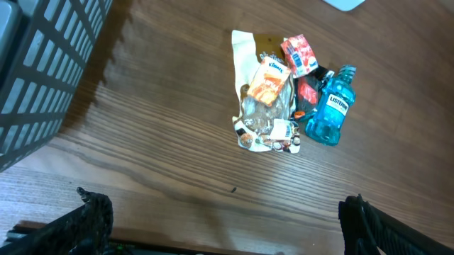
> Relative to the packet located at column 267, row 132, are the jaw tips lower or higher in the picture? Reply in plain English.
The jaw tips are lower in the picture.
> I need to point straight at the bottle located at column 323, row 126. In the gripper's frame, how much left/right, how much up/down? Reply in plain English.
It's 19.4cm right and 13.0cm down in the gripper's frame.
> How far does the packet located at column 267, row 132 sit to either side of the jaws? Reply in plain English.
Something like 7.3cm right.
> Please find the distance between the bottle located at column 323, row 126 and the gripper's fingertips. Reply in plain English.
I'd put it at 42.0cm.
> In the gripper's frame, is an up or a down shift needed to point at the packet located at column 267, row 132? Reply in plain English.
For pointing at the packet located at column 267, row 132, the required vertical shift in the gripper's own frame is down.
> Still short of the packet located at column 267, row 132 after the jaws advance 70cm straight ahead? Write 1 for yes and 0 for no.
0
